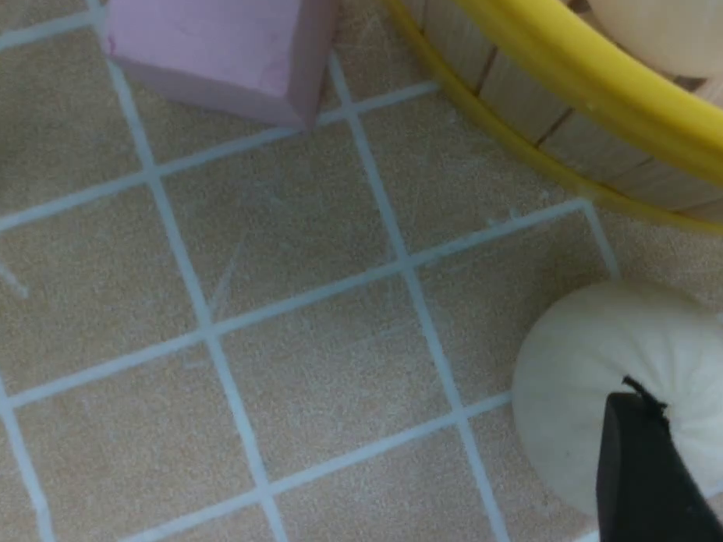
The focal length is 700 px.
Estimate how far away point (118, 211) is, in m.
0.161
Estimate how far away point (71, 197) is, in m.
0.160
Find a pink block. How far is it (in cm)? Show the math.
Pixel: (213, 44)
Edges: (105, 20), (327, 57)
Span in pixels = √((327 - 105)² + (57 - 20)²) = 225 px
Actual span ≈ 4.5 cm
Distance from the camera = focal length × actual span / span in pixels = 700 × 4.5 / 225 = 14.0 cm
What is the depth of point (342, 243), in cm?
16.5
